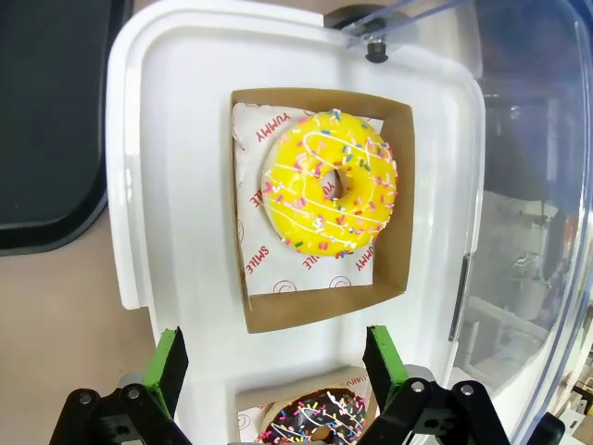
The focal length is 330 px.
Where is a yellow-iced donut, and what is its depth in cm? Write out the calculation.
Pixel: (320, 224)
Edges: (286, 131), (372, 239)
Size in the image = √((372 - 286)² + (239 - 131)²) = 138 px
Actual size ≈ 8.9 cm
Distance = focal length × actual size / size in the image = 330 × 8.9 / 138 = 21.3 cm
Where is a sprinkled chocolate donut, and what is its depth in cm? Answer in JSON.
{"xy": [336, 408], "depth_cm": 24.0}
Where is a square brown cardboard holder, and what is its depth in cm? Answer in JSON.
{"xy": [269, 311], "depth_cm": 21.7}
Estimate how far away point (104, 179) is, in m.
0.173
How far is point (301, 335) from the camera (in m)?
0.254
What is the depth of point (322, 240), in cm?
20.6
